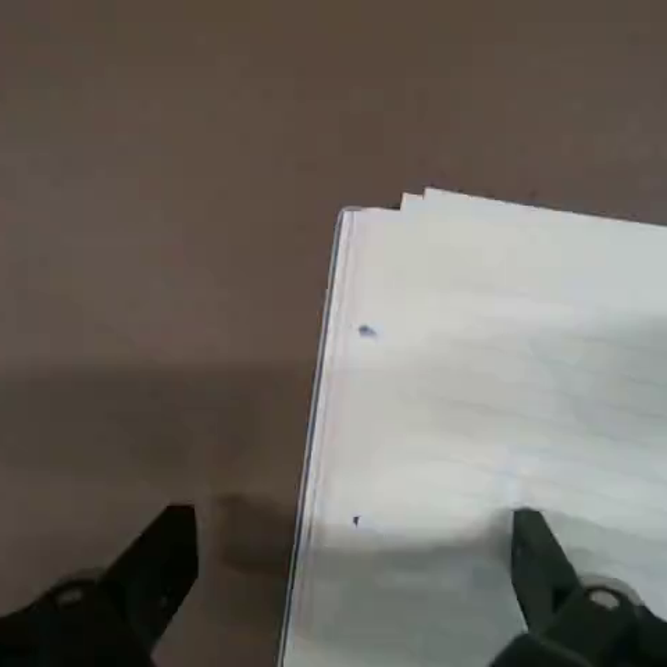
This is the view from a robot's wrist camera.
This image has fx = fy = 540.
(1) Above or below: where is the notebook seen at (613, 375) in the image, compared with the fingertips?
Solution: above
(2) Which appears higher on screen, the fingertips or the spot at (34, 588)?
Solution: the fingertips
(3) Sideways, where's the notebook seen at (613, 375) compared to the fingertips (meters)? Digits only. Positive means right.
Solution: 0.068
